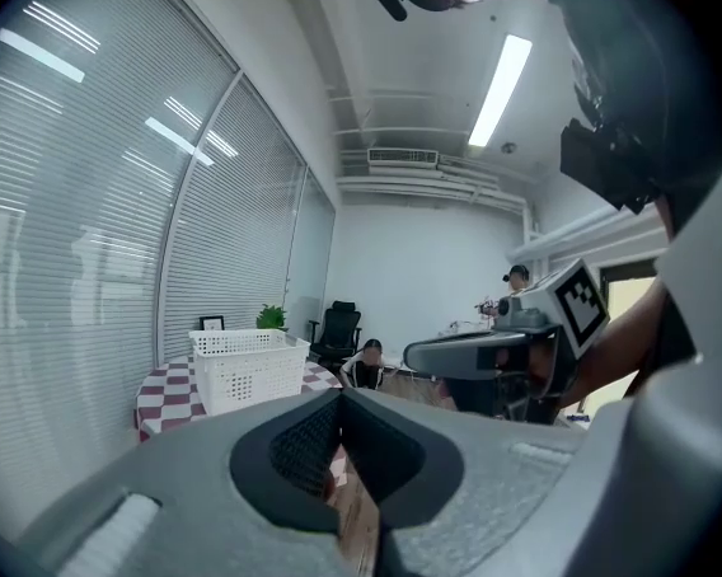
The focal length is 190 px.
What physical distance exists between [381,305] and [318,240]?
1.320 metres

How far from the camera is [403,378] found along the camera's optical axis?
2.677 metres

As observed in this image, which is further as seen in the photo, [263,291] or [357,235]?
[357,235]

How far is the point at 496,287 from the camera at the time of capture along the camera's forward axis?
105.23 inches

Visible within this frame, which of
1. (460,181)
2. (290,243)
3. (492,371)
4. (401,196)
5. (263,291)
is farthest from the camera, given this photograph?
(401,196)

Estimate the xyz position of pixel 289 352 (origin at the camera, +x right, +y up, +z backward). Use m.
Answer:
(-0.222, -0.200, -0.549)

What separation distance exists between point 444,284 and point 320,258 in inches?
72.32

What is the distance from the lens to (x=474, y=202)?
2.808 m

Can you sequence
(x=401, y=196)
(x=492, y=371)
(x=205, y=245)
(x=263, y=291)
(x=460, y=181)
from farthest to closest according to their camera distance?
1. (x=401, y=196)
2. (x=460, y=181)
3. (x=263, y=291)
4. (x=205, y=245)
5. (x=492, y=371)

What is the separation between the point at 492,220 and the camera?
9.010 feet

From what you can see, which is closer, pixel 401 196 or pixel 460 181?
pixel 460 181

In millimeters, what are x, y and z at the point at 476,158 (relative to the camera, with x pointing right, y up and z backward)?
(1705, 1903, -2302)

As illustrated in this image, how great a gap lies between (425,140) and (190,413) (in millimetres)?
3584

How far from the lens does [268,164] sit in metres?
1.220

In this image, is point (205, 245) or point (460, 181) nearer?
point (205, 245)

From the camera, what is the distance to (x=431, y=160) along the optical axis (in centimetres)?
215.7

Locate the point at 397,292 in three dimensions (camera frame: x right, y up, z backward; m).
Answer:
(0.544, -0.065, -2.852)

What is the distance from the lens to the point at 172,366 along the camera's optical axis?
1.859 feet

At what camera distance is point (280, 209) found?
146.9 centimetres

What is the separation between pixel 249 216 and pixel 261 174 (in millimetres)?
342

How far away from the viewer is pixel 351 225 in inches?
118.42

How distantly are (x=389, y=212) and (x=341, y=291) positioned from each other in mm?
1482

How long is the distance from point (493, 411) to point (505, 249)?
3.426 m
